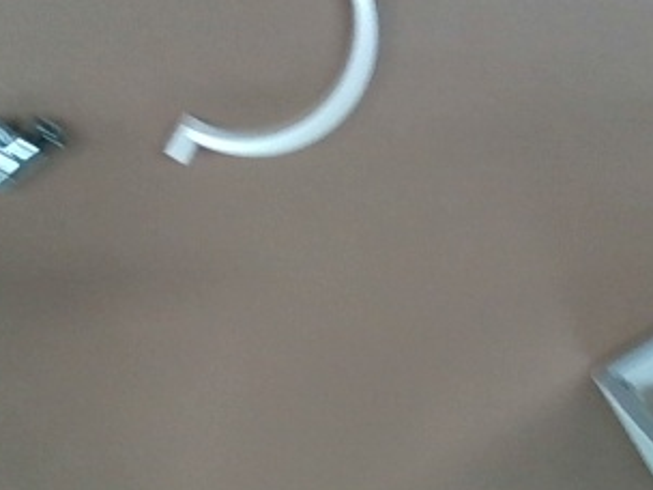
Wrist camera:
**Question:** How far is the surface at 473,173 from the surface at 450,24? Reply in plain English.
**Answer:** Roughly 10.6 cm.

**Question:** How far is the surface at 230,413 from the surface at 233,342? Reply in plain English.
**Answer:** Roughly 6.0 cm.

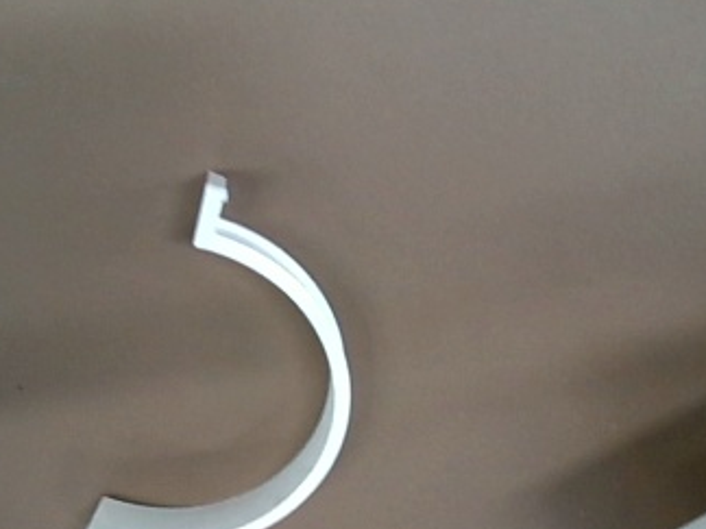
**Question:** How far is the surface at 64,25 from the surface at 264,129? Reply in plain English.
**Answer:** Roughly 8.5 cm.

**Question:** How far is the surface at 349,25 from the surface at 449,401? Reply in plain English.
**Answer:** Roughly 17.6 cm.

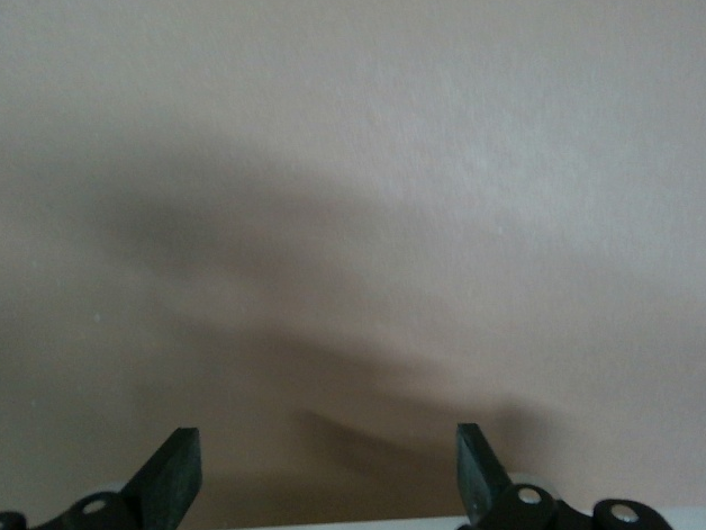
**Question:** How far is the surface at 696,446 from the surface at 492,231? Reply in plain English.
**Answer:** Roughly 15.2 cm.

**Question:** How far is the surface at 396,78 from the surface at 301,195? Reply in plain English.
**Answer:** Roughly 6.0 cm.

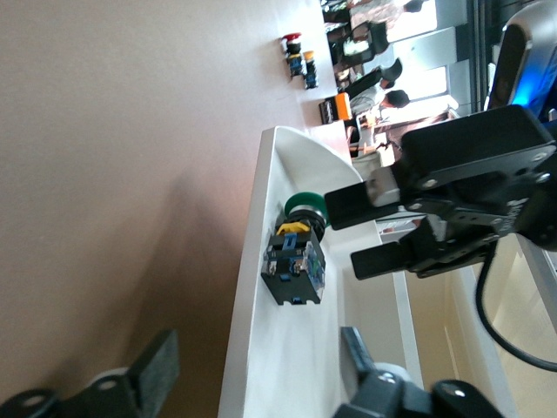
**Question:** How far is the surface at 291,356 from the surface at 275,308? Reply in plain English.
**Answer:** Roughly 4.0 cm.

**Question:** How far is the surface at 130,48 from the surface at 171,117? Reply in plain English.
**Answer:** Roughly 5.7 cm.

